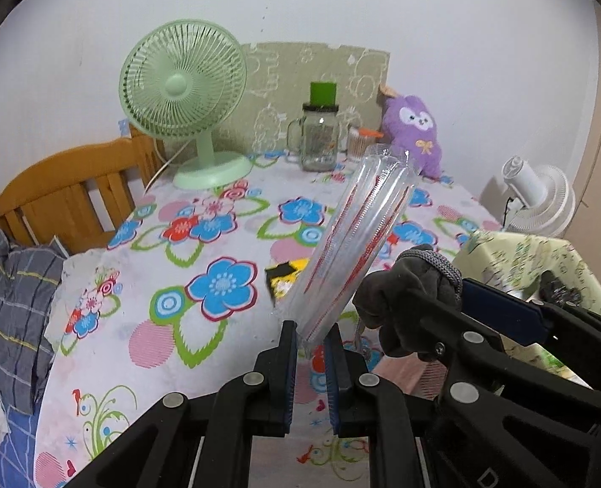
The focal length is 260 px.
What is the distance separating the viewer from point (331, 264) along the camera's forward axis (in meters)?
0.11

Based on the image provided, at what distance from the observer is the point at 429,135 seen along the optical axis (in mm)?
505

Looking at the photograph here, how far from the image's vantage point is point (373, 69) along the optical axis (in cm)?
51.0

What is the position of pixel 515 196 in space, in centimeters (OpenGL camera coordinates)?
(65.9, 16.2, -58.9)

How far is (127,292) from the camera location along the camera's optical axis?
26.8cm

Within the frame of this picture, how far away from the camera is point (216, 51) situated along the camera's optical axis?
29.8cm

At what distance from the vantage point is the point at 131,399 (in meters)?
0.17

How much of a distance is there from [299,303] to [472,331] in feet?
0.24

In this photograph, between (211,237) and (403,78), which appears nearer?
(211,237)

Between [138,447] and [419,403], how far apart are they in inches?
3.32

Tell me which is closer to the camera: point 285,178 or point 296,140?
point 285,178

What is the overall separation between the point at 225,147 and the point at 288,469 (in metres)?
0.65

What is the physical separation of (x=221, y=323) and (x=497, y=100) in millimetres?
911

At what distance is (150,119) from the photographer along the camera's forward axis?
339mm

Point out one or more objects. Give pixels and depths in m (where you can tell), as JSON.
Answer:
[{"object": "wooden headboard", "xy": [64, 195]}, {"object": "yellow-and-black box", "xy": [286, 279]}, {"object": "table", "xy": [157, 305], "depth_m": 0.256}]

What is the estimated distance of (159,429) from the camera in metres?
0.05

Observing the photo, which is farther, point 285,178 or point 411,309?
point 285,178

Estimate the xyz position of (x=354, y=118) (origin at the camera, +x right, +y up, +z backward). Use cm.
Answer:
(13.2, 31.6, -59.2)
